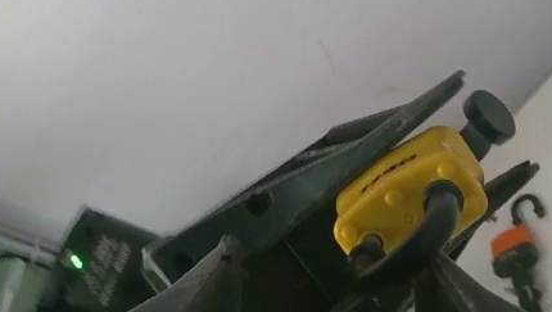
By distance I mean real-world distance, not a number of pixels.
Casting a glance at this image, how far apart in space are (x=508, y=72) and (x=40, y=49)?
21.55 inches

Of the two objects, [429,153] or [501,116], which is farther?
[501,116]

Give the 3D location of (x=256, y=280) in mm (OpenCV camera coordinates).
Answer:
(-7, 47, 207)

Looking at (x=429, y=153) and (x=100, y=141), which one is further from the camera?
(x=100, y=141)

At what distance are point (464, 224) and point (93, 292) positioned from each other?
180 millimetres

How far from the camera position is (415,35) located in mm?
654

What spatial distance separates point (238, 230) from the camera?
0.192 meters

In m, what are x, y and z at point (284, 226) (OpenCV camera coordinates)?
(0.003, 0.024, 0.190)

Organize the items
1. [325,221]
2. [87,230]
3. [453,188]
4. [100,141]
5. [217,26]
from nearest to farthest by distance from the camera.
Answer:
1. [453,188]
2. [325,221]
3. [87,230]
4. [217,26]
5. [100,141]

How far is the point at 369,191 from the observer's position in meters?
0.159

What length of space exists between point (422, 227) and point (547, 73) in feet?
2.164

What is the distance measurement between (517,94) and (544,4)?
0.117 m

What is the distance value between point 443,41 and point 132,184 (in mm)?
419

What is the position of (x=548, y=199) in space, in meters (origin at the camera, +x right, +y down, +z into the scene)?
(0.282, 0.045, 0.544)

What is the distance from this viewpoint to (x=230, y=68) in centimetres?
65.0

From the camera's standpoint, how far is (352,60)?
0.662 meters

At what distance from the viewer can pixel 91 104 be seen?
64.9 centimetres

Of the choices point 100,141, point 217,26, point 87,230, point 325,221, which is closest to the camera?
point 325,221

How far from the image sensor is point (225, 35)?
2.067ft

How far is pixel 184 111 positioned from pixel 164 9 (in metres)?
0.118

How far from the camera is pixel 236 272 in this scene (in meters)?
0.128

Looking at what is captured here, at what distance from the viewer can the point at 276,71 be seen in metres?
0.657

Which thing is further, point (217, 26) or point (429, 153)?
point (217, 26)
